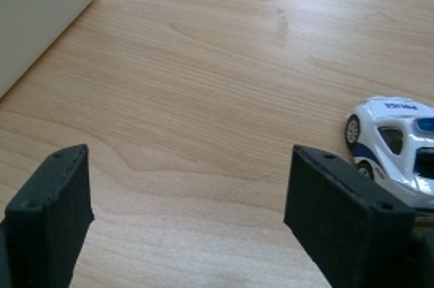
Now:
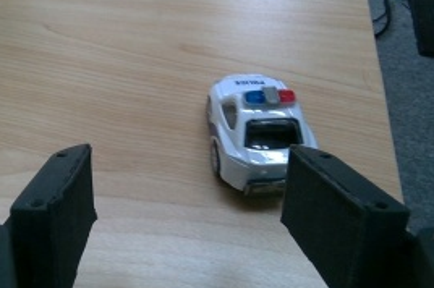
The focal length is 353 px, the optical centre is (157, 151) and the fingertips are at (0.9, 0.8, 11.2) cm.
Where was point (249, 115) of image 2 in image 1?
[420, 142]
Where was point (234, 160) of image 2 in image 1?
[398, 186]
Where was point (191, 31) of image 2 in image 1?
[320, 45]
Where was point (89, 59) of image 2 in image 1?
[218, 63]
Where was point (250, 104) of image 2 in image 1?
[422, 131]
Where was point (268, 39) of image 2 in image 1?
[402, 61]
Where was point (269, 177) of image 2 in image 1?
out of view
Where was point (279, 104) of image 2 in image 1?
out of view
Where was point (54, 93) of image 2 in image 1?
[186, 94]
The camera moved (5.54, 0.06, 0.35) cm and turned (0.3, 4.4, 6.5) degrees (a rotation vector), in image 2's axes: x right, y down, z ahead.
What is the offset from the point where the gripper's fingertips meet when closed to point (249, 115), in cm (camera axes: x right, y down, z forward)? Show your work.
Match in image 1: (420, 142)
Lens distortion: small
Without the rotation = (420, 142) rotated by (-0.3, -4.4, -6.5) degrees = (378, 118)
Shift in x = 378 - 249 = 129 px
Pixels from centre = 378 - 157 = 221 px
Depth = (focal length * move right - pixels from centre * move ahead) / shift = (353 * 5.54 - 221 * 0.35) / 129 = (1955.62 - 77.35) / 129 = 1878.27 / 129 = 14.6 cm
Right of the camera = (x - centre x) * depth / focal length = (249 - 157) * 14.6 / 353 = 3.8 cm
Down from the camera = (y - centre y) * depth / focal length = (115 - 151) * 14.6 / 353 = -1.5 cm
Offset = (right, down, depth) - fingertips = (3.8, -1.5, 14.6) - (0.9, 0.8, 11.2) = (2.9, -2.3, 3.4) cm
Would closing now pinch that exact spot? no
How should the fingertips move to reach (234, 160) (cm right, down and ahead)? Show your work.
Match in image 1: (398, 186)
Lens distortion: small
Without the rotation = (398, 186) rotated by (-0.3, -4.4, -6.5) degrees = (363, 161)
Shift in x = 363 - 234 = 129 px
Pixels from centre = 363 - 157 = 206 px
Depth = (focal length * move right - pixels from centre * move ahead) / shift = (353 * 5.54 - 206 * 0.35) / 129 = (1955.62 - 72.1) / 129 = 1883.52 / 129 = 14.6 cm
Right of the camera = (x - centre x) * depth / focal length = (234 - 157) * 14.6 / 353 = 3.2 cm
Down from the camera = (y - centre y) * depth / focal length = (160 - 151) * 14.6 / 353 = 0.4 cm
Offset = (right, down, depth) - fingertips = (3.2, 0.4, 14.6) - (0.9, 0.8, 11.2) = (2.3, -0.4, 3.4) cm
Would closing now pinch that exact spot? no
